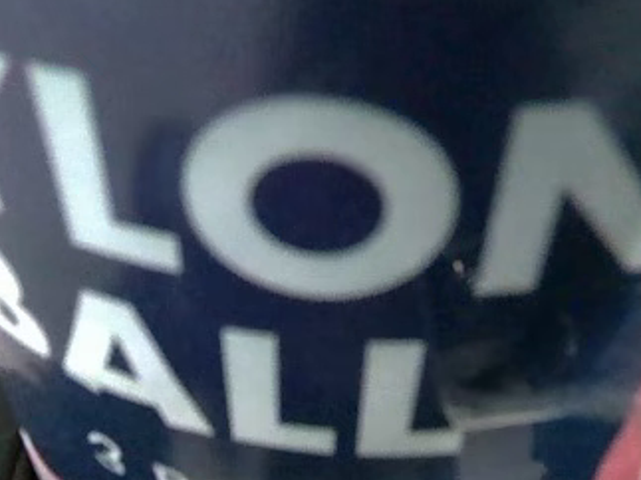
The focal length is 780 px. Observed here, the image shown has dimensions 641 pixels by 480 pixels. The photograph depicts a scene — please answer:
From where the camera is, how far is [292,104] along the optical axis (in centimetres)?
3.9

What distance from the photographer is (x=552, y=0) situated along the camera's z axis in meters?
0.04

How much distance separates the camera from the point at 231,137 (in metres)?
0.04

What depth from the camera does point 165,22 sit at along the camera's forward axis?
0.04m

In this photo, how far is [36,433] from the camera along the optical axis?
0.195 ft

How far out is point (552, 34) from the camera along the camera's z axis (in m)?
0.04
